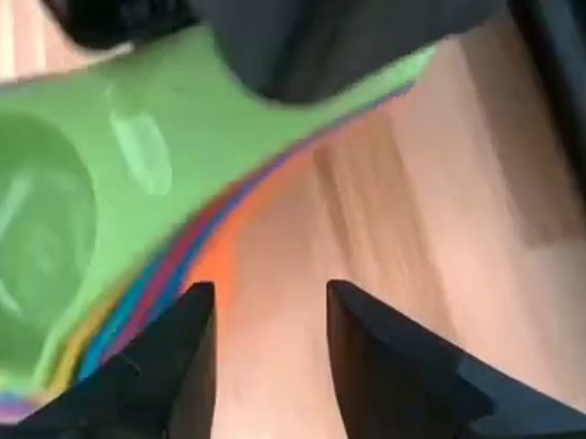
I need to point straight at the green cup near column 50, row 181. How much left/right, how much up/down? Reply in plain English.
Answer:
Just 51 millimetres to the left and 14 millimetres up.
How far forward until the jaws are level with the green cup near column 50, row 181? Reply in plain English.
Answer:
Looks like 30 millimetres.
